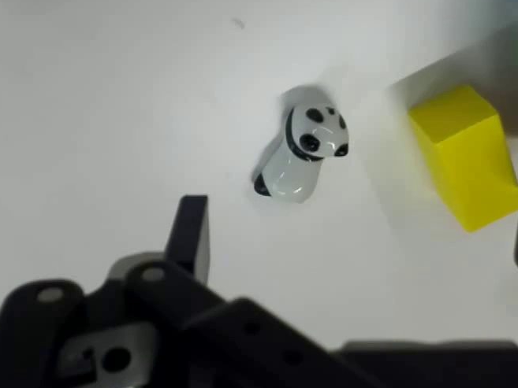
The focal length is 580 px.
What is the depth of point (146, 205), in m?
0.268
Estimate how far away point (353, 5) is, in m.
0.232
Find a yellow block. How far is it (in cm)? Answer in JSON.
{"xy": [455, 121], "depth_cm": 24.9}
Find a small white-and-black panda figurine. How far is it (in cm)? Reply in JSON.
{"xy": [314, 141], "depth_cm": 24.0}
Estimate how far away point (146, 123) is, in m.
0.243
